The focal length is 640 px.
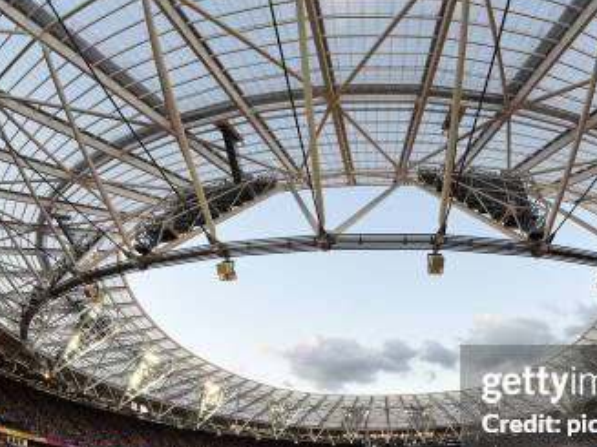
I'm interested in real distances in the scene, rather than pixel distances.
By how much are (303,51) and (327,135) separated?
16680 mm

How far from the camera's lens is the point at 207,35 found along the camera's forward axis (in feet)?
74.9

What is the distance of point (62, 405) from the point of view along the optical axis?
261ft

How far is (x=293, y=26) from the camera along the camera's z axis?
2325 cm

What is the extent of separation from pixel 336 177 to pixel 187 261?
9319 millimetres

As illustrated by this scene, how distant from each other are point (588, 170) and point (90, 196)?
23490 millimetres

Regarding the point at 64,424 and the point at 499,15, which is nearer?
the point at 499,15

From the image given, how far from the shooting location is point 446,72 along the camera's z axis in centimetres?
2546

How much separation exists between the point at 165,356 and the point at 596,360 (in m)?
50.2

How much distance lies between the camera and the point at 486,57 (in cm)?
2418

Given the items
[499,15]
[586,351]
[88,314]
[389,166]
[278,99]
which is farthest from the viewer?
[586,351]

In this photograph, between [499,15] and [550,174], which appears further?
[550,174]

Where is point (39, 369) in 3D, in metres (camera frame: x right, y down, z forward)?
(-21.60, 12.39, 55.21)

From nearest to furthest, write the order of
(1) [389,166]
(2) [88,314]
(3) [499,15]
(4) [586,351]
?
1. (3) [499,15]
2. (1) [389,166]
3. (2) [88,314]
4. (4) [586,351]

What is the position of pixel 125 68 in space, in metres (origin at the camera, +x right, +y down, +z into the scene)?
(-6.24, -5.60, 24.67)

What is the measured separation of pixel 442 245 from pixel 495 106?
6.75 meters

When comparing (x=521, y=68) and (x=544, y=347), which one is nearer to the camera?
(x=521, y=68)

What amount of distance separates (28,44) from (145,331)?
45994 millimetres

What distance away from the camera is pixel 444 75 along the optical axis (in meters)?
25.7

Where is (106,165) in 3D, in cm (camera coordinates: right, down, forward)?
(-885, -265, 3126)

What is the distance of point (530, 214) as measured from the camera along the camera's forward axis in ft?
86.4

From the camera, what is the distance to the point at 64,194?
105ft

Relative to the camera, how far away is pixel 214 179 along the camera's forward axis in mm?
32638
